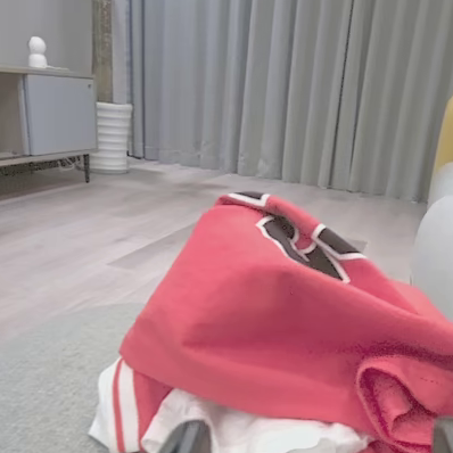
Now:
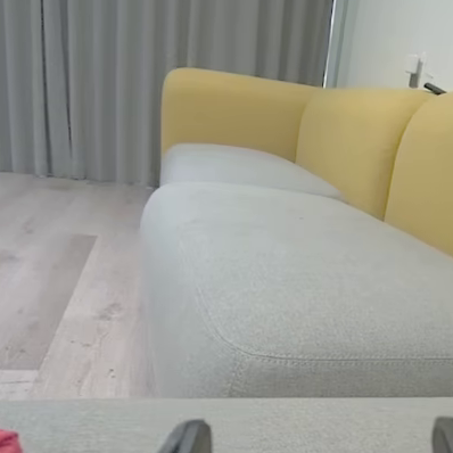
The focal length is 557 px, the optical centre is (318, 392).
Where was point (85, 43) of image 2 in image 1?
[380, 69]
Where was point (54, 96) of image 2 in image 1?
[344, 116]
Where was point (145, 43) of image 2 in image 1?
[433, 68]
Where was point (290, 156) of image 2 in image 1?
out of view
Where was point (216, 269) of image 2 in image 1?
out of view
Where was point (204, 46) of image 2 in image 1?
out of view
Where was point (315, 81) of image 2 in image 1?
out of view
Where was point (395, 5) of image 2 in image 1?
out of view
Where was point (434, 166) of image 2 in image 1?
out of view
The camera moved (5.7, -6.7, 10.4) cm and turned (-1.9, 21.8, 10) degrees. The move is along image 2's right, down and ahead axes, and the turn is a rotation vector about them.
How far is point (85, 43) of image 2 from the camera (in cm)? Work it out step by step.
In image 1: (380, 69)
Lens distortion: too large to triangulate
Depth ~ 290.2 cm
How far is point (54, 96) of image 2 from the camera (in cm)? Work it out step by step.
In image 1: (344, 116)
Lens distortion: too large to triangulate
Depth ~ 297.5 cm
